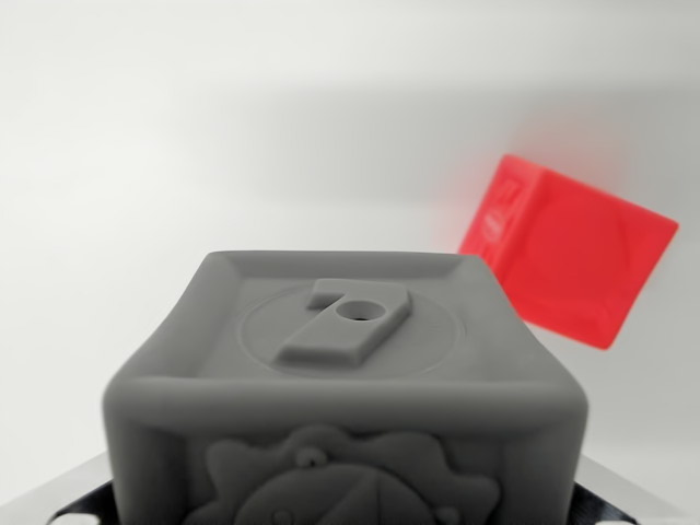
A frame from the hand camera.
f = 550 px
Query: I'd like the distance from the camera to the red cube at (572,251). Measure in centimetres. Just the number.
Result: 20.1
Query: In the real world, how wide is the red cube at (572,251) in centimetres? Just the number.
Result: 7.1
